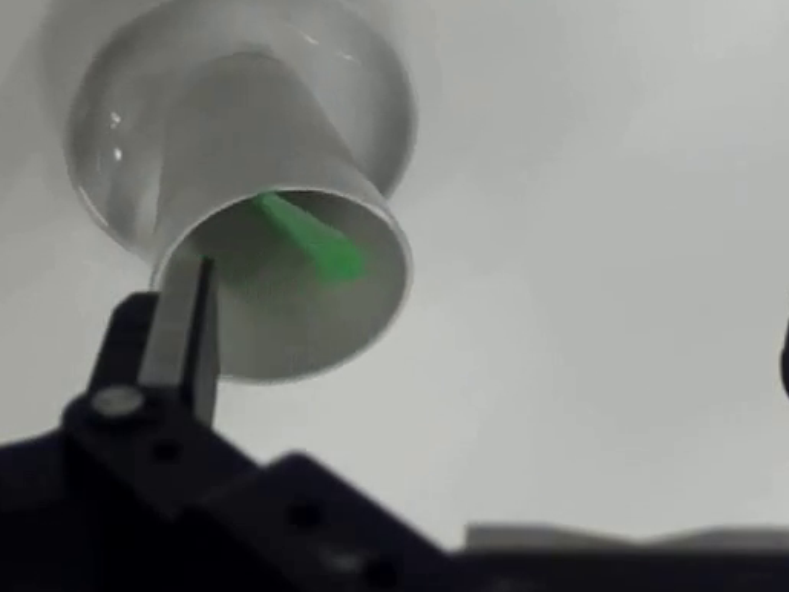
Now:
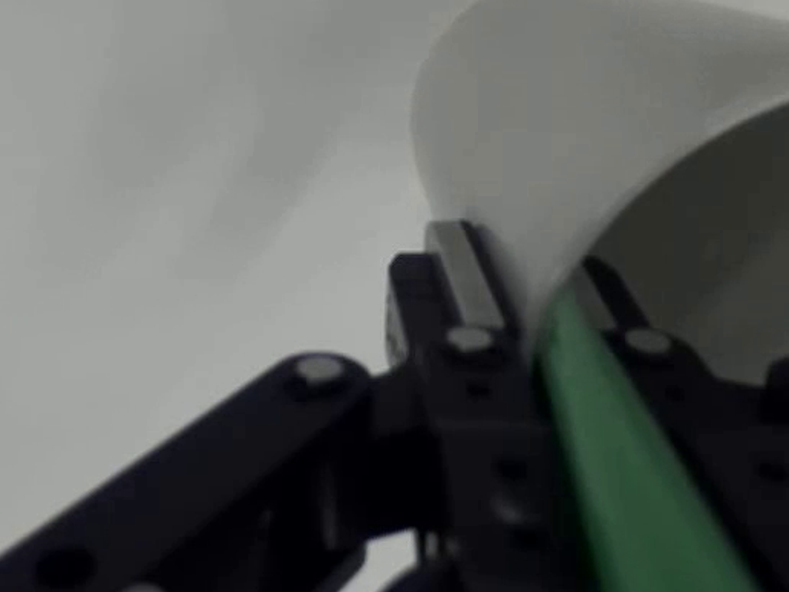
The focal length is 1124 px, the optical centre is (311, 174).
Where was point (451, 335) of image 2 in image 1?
on the gripper
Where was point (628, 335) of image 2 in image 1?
on the gripper
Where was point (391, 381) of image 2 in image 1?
on the gripper
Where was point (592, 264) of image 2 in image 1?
on the gripper
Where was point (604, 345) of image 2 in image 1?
on the gripper
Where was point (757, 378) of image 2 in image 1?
moved
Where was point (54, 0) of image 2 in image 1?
out of view
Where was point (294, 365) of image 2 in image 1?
on the gripper
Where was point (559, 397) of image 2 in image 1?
on the gripper
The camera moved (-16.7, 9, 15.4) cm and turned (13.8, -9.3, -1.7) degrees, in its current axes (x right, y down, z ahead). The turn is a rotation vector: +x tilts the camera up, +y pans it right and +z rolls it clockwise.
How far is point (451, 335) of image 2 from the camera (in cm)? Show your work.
In image 1: it moves with the camera, so can't triangulate
Estimated depth ≈ 13.4 cm
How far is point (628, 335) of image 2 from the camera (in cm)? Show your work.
In image 1: it moves with the camera, so can't triangulate
Estimated depth ≈ 13.3 cm
